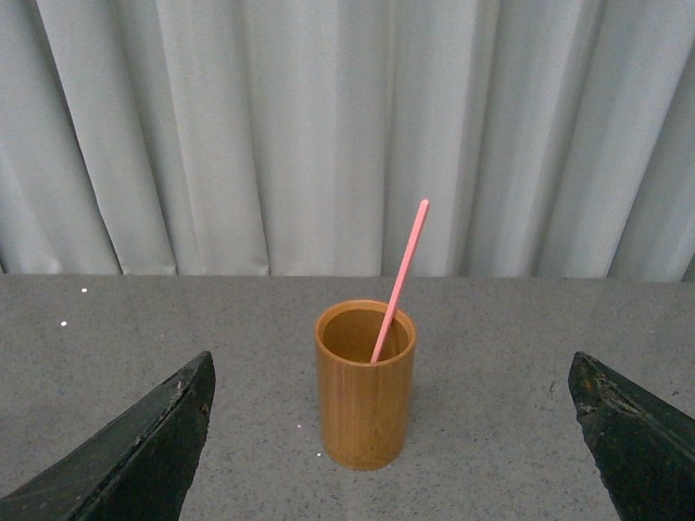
Please work out how wide the holder is.
~75 mm.
Give me a length estimate for the holder.
~148 mm.
How far is the holder from where the picture was taken?
~337 mm.
